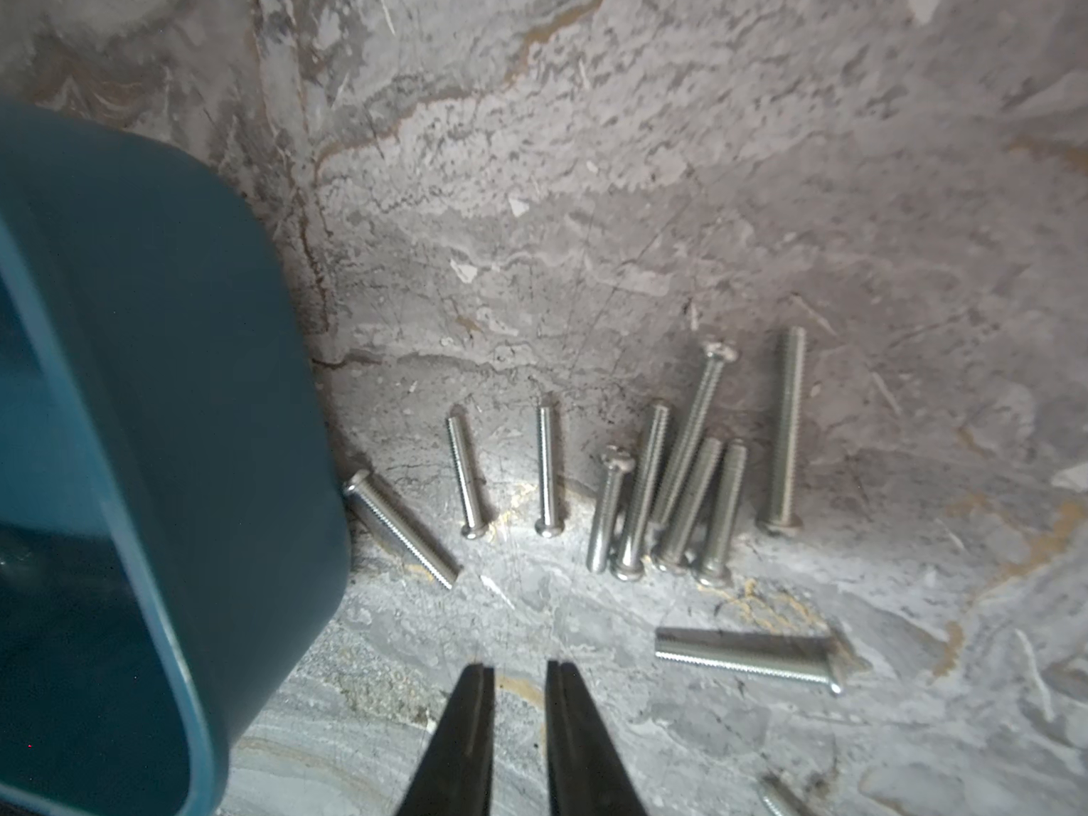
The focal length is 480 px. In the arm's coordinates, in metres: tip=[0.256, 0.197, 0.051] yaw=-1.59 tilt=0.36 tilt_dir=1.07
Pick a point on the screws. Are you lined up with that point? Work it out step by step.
Screws: pixel (785, 432)
Where the gripper would land: (576, 565)
Offset right in the image ≈ 0.045 m
Offset up in the image ≈ 0.043 m
Image right, in the arm's axes = (cos(yaw), sin(yaw)) = (cos(-1.59), sin(-1.59)) = (-0.019, -1.000)
Image up, in the arm's axes = (-sin(yaw), cos(yaw)) = (1.000, -0.019)
Move = offset right × image right + offset up × image up = 0.045 × (-0.019, -1.000) + 0.043 × (1.000, -0.019) = (0.042, -0.046) m
Goal = tip + move = (0.256, 0.197) + (0.042, -0.046) = (0.298, 0.151) m
Distance to move = √(0.042² + (-0.046)²) = 0.062 m
Lined up (within 0.02 m)? 0.062 ≥ 0.02, so no
